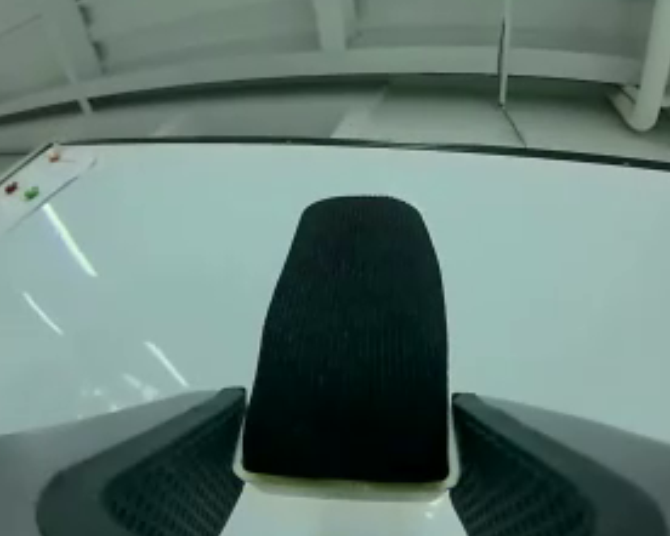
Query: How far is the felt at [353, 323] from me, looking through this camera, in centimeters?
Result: 11.0 cm
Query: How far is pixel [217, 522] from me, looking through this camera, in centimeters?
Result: 9.4 cm
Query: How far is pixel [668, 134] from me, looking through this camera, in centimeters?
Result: 97.5 cm
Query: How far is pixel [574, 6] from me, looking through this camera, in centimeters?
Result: 103.4 cm
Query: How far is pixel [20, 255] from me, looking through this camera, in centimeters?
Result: 42.0 cm
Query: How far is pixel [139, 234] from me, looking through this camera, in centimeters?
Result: 41.4 cm
